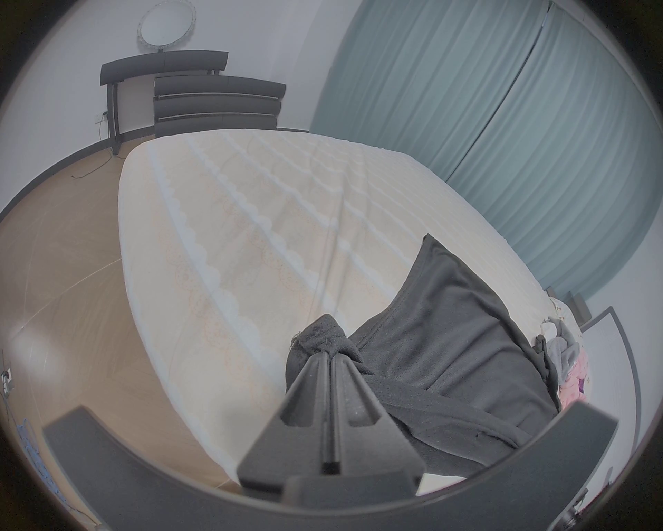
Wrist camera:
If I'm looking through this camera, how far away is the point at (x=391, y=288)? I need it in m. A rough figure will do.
Estimated at 0.20 m.
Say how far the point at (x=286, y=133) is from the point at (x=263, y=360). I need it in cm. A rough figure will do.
Just about 55 cm.
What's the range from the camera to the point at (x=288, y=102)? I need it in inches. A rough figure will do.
It's about 57 in away.
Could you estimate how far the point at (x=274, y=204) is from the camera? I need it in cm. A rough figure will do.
Approximately 22 cm.
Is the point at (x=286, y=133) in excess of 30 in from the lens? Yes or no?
No.
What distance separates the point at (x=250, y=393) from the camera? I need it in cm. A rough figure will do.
Roughly 10 cm from the viewpoint.
